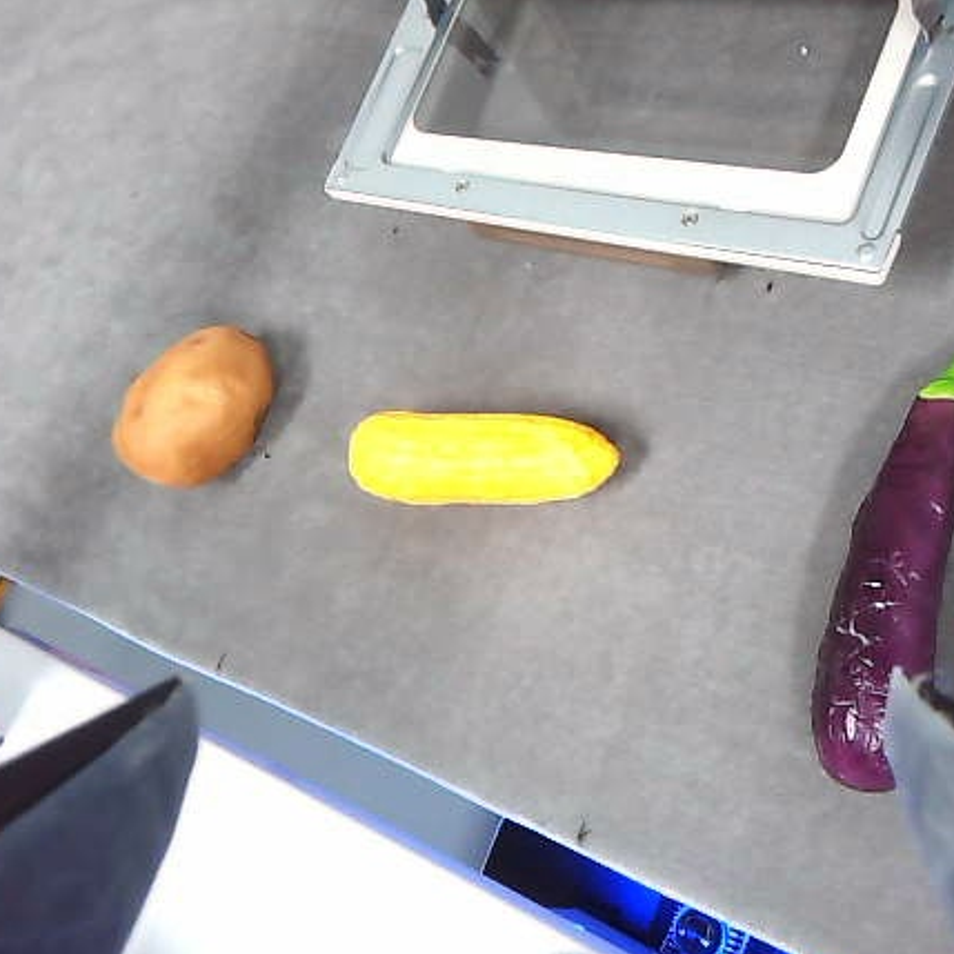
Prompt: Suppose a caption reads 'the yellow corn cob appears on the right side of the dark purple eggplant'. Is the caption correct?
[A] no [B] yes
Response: [A] no

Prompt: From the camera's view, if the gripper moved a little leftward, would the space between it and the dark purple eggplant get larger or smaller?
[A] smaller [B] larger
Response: [B] larger

